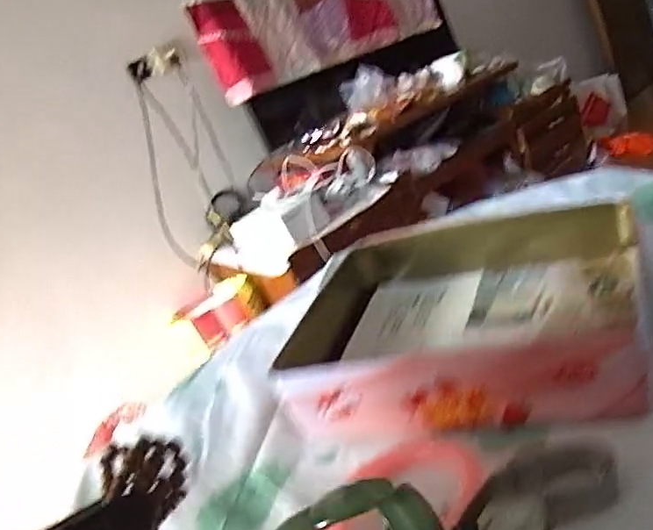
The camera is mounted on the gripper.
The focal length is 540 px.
Q1. Give me the depth of pixel <211, 299>. Use centimetres.
A1. around 149 cm

Q2. Say which is more distant from the camera: pixel <83, 326> or pixel <385, 27>.
A2. pixel <385, 27>

Q3. Where along the depth axis is pixel <408, 127>, counting from the camera, in centimetres?
A3. around 166 cm

Q4. distance from camera to pixel <365, 473>, in centimetres?
A4. around 24 cm

